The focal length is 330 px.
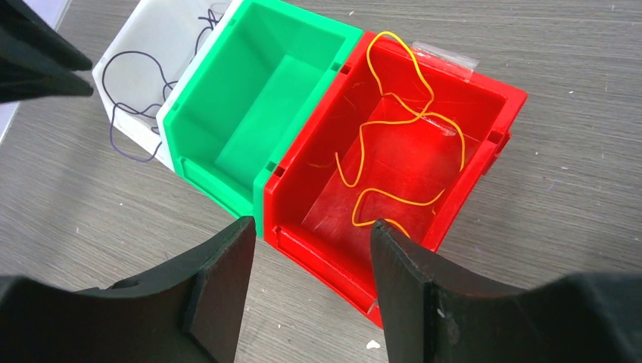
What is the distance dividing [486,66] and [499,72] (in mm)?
12

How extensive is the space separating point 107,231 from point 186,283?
1.216ft

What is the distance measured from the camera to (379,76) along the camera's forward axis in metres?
0.261

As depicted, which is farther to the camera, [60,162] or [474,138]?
[60,162]

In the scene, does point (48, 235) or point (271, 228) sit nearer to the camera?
point (271, 228)

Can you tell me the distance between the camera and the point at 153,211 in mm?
363

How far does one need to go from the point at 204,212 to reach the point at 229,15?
192 mm

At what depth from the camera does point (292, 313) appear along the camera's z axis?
11.39 inches

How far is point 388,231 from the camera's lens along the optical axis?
120mm

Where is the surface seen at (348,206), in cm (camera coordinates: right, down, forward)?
(2.8, 1.8, 29.3)

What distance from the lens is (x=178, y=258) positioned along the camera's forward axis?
3.79 inches

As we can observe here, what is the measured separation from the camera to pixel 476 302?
5.1cm

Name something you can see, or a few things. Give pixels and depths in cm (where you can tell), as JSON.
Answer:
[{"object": "orange-yellow cable", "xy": [362, 148]}, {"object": "red bin", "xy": [453, 66], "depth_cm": 21.4}, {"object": "empty green bin", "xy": [250, 99], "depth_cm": 34.4}]

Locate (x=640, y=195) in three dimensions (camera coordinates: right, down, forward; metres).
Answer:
(0.232, 0.007, 0.233)

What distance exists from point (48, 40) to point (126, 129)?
0.124 meters

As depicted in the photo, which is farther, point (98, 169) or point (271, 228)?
point (98, 169)

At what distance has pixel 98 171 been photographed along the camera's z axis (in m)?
0.405

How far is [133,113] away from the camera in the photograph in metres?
0.380
